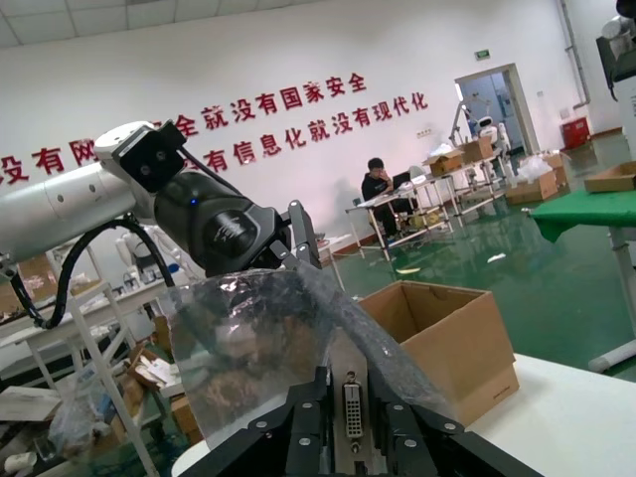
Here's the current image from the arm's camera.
<question>So how far away from us is the graphics card near x=351, y=413 in this picture? Give it in meters. Return JSON.</question>
<answer>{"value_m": 0.14}</answer>
<question>distance from camera to pixel x=212, y=38? Give it in meters. Return JSON.</question>
<answer>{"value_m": 4.82}</answer>
<question>Pixel x=181, y=94 is less than 2 m from camera, true? Return JSON.</question>
<answer>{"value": false}</answer>
<question>How far is pixel x=258, y=116 from me, looking through this camera? Give it in meters. Return JSON.</question>
<answer>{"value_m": 5.04}</answer>
<question>Need the closer of pixel x=284, y=85 and pixel x=78, y=24 to the camera. Return JSON.</question>
<answer>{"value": "pixel x=78, y=24"}</answer>
<question>What depth would a depth sensor at the camera report for pixel x=233, y=220? Give it in meters. Return JSON.</question>
<answer>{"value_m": 0.31}</answer>
